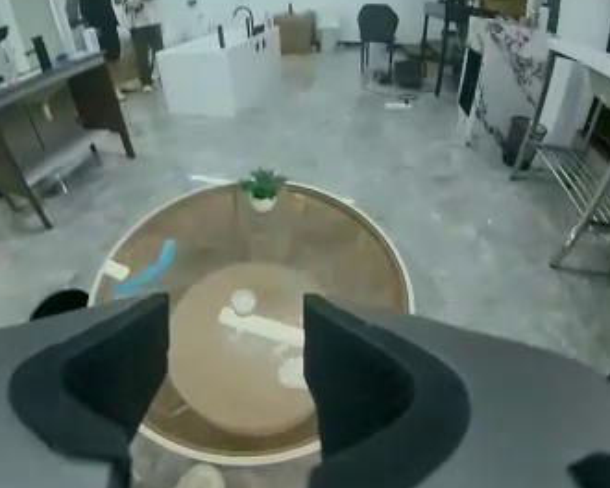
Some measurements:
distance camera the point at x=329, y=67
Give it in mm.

It's roughly 2980 millimetres from the lens.

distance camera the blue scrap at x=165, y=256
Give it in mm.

It's roughly 506 millimetres from the lens.

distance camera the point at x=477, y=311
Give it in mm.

It's roughly 967 millimetres from the lens.

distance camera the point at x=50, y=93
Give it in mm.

It's roughly 870 millimetres from the lens.

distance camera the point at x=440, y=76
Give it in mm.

It's roughly 2181 millimetres from the lens.

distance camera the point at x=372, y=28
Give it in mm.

It's roughly 2324 millimetres from the lens.

